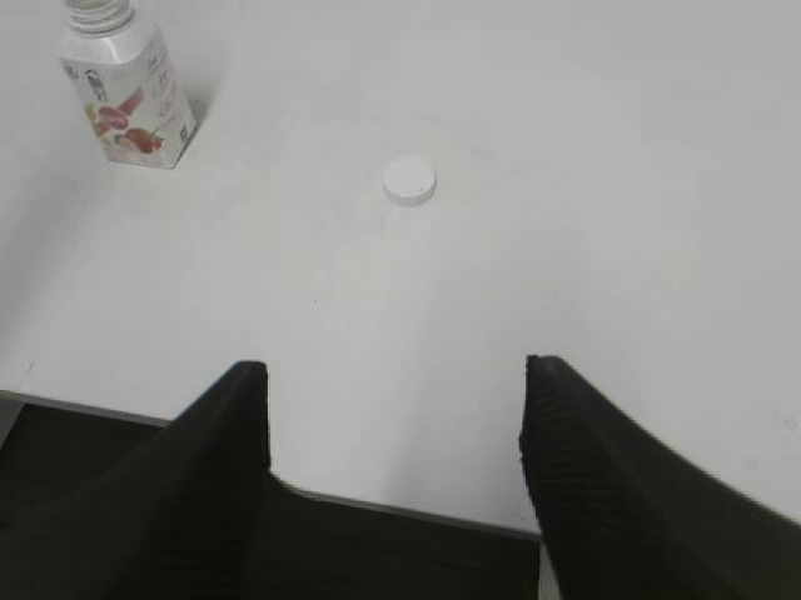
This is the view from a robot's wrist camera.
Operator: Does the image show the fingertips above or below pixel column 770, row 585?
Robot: The fingertips appear above pixel column 770, row 585 in the image.
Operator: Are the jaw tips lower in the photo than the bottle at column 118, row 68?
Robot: Yes.
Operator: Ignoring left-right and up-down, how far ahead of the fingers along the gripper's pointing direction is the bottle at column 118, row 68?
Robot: Roughly 25.3 centimetres.
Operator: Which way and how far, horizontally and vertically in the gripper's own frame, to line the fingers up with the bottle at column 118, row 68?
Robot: The gripper should go 14.5 centimetres to the left and 3.8 centimetres up.
